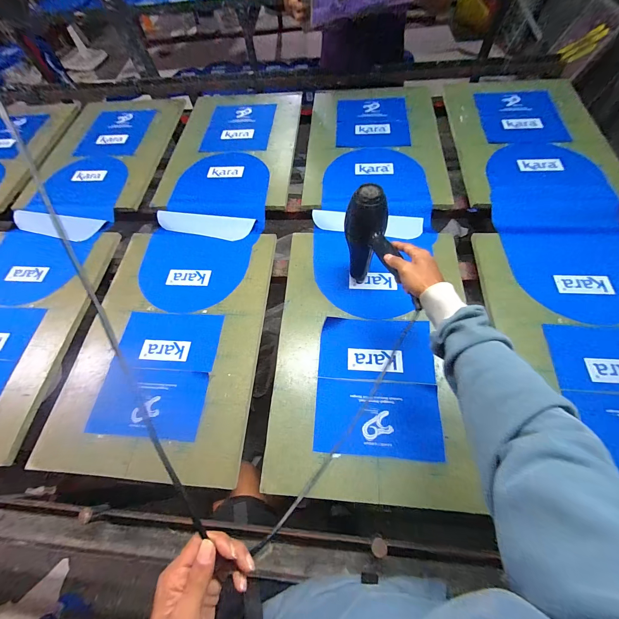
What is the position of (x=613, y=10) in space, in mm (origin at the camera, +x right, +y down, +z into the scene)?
(1548, -1524, 1485)

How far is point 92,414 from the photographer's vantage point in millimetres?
652

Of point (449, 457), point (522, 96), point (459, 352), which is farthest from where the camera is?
point (522, 96)

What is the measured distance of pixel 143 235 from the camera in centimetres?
87.8

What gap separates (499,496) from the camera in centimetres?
28.3

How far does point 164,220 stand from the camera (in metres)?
0.894

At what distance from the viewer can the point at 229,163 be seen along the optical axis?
1016 millimetres

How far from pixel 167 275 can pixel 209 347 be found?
0.267 meters

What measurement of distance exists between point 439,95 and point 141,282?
1223 millimetres

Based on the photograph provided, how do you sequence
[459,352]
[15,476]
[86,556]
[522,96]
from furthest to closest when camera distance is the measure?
[86,556]
[522,96]
[15,476]
[459,352]

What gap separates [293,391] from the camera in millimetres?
637

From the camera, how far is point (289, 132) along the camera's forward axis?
1057 millimetres

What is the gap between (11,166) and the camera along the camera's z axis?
109.3cm

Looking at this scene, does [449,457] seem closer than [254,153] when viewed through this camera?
Yes

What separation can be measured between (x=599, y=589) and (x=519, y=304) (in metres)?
0.591

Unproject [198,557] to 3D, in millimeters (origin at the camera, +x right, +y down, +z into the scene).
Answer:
(-108, 242, 284)

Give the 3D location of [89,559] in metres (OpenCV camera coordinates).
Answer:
(-0.889, 1.011, 1.177)

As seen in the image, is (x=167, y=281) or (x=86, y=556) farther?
(x=86, y=556)

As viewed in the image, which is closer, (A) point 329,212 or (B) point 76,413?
(B) point 76,413

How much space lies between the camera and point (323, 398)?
627 millimetres

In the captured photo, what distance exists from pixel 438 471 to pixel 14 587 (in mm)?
1729

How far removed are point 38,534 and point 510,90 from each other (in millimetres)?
1805

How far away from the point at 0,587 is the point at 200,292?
5.011 feet
